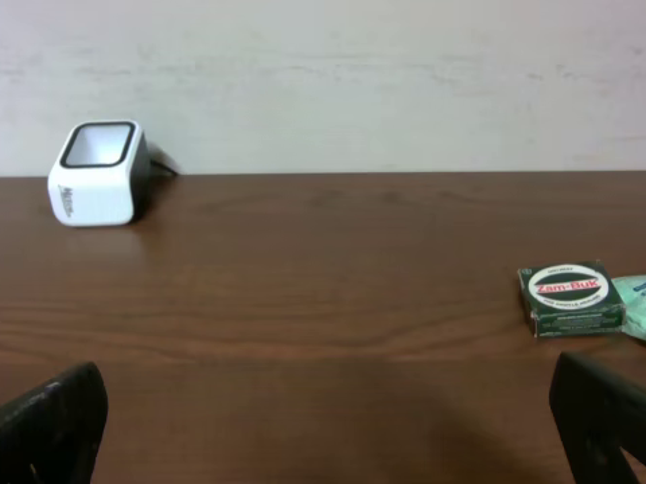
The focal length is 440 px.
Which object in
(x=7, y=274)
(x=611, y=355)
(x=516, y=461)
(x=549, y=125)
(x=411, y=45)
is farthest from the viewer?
(x=549, y=125)

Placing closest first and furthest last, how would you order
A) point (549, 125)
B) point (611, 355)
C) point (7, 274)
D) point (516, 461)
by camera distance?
point (516, 461) → point (611, 355) → point (7, 274) → point (549, 125)

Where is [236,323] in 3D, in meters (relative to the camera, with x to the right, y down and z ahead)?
(-0.071, 0.067, 0.358)

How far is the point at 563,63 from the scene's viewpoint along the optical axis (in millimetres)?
554

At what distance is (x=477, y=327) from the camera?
1.152ft

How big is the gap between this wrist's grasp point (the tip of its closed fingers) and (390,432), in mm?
201

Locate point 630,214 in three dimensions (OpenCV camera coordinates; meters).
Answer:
(0.362, -0.033, 0.512)

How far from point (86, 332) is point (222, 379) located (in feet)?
0.425

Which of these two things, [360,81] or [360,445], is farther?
[360,81]

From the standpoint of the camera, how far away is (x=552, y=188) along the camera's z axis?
57.0 cm

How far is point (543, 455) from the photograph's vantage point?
25.7 cm

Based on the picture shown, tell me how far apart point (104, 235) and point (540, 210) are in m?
0.506

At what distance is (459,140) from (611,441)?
1.869 ft

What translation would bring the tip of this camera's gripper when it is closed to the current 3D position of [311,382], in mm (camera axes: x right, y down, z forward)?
(-7, 64, 211)

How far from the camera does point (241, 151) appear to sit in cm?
60.7

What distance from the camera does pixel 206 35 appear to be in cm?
53.1

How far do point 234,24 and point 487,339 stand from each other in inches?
17.83

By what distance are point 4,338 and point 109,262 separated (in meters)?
0.114

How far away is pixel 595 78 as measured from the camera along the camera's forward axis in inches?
22.19

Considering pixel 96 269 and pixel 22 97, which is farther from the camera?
pixel 22 97

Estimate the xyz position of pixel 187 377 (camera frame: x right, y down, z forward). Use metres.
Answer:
(-0.096, 0.096, 0.310)

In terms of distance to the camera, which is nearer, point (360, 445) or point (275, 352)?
point (360, 445)

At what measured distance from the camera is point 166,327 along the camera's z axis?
35.4 centimetres

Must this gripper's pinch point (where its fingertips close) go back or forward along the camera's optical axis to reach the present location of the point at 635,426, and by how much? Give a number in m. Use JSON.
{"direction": "back", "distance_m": 0.024}

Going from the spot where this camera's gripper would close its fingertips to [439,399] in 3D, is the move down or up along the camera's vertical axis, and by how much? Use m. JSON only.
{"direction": "down", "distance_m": 0.071}

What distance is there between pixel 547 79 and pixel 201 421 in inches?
22.38

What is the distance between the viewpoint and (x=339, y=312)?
1.209ft
